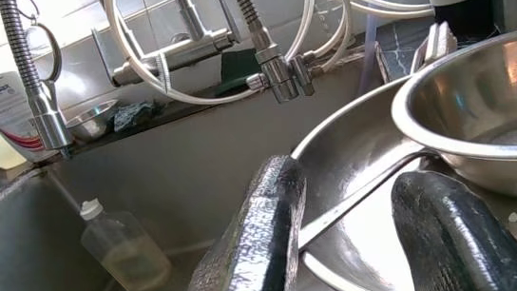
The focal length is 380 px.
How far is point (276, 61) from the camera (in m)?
0.360
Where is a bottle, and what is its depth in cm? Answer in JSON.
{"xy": [115, 237], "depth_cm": 57.3}
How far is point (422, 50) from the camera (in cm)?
32.8
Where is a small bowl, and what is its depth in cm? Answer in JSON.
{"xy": [89, 126], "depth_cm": 55.7}
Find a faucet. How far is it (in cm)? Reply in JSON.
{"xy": [55, 137], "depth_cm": 35.8}
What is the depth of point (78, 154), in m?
0.575
